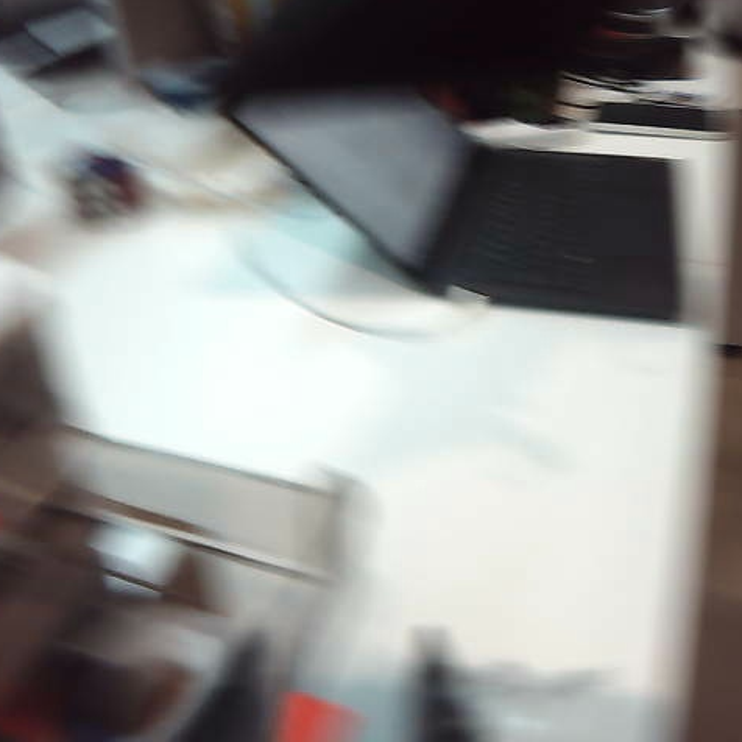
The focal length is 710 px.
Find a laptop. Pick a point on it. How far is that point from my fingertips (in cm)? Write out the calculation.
Where the fingertips would meet: pixel (346, 653), depth: about 9.5 cm
Laptop: pixel (566, 231), depth: about 69.0 cm
Forward = object depth - fingertip depth = 69.0 - 9.5 = 59.5 cm
Right of the fingertips: about 15.6 cm
Down from the fingertips: about -17.3 cm
Distance = sqrt(forward^2 + right^2 + down^2) = sqrt(59.5^2 + 15.6^2 + (-17.3)^2) = 63.9 cm
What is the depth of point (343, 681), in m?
0.354
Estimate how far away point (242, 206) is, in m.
0.774
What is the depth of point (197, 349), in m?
0.575
